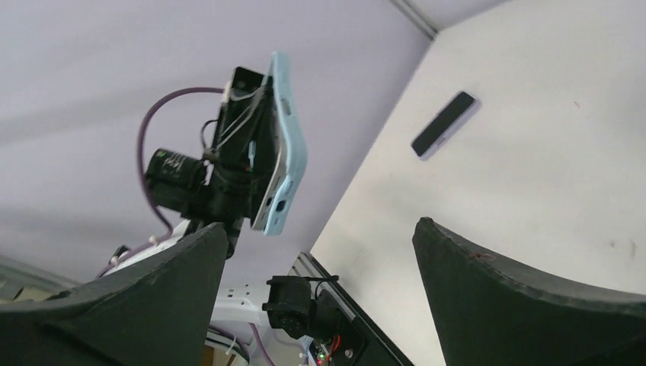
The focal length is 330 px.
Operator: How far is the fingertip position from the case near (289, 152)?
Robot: around 53 mm
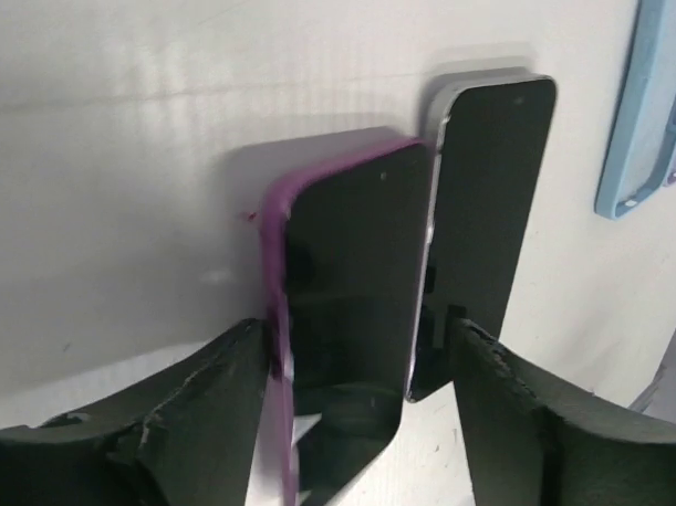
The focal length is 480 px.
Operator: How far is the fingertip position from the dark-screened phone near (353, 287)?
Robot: around 14 mm
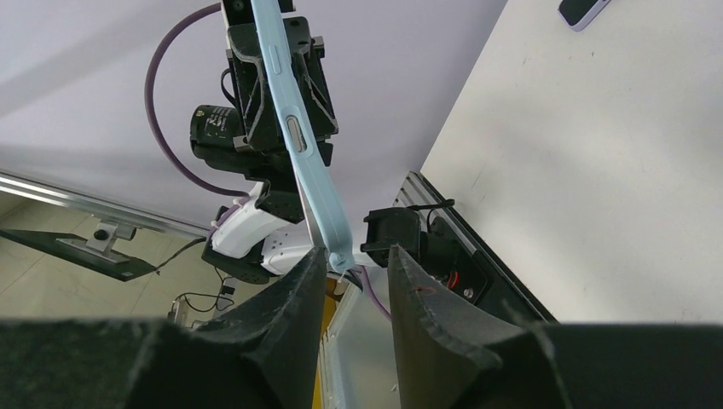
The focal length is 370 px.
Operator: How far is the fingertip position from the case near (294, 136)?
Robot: around 56 mm
